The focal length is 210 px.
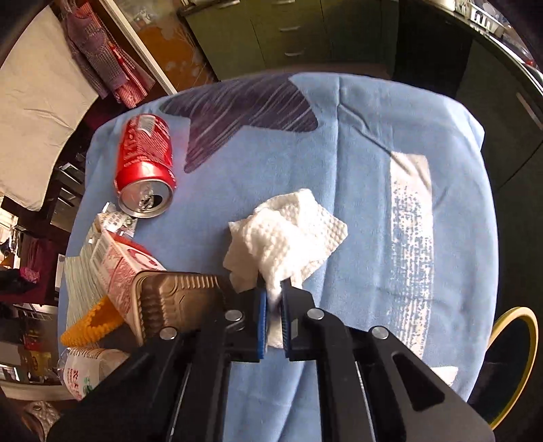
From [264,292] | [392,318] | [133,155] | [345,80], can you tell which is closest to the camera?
[264,292]

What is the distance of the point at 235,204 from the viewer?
0.590 feet

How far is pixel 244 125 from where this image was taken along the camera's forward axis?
20.2cm

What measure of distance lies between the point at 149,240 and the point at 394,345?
221 mm

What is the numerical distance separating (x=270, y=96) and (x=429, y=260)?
21.5 cm

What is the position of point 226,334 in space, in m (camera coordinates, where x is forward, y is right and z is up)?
(0.068, -0.016, -0.040)

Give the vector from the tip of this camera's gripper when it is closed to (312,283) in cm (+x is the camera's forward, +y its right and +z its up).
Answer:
(1.4, 2.9, -0.5)

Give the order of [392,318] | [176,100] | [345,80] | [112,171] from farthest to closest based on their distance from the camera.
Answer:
[112,171] → [176,100] → [345,80] → [392,318]

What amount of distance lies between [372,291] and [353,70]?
65.30 inches

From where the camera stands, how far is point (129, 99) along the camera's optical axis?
32.23 inches

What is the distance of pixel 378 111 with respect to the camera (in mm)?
159

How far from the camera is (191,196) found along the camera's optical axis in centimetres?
19.6

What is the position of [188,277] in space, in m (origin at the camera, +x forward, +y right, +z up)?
(0.112, -0.047, -0.030)

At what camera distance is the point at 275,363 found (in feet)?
0.42

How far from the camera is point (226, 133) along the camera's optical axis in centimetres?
20.7

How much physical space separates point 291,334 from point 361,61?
5.801 feet

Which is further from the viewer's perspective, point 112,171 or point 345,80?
point 112,171

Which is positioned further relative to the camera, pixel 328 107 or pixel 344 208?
pixel 328 107

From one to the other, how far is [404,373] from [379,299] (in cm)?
8.6

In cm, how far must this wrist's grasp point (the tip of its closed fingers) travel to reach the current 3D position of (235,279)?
2.4

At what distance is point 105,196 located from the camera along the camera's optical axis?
24.6 centimetres

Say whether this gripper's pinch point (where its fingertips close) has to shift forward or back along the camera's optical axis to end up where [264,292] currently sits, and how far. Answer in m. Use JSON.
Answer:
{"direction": "back", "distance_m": 0.033}

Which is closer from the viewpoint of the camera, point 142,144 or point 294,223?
point 294,223

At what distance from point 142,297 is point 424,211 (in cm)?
20.7

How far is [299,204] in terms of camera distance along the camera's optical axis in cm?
13.8

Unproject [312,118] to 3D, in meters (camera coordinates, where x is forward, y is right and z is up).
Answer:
(0.180, 0.041, 0.102)

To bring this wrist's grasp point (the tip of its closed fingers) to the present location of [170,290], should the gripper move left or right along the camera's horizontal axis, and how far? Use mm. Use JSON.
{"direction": "left", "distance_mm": 54}
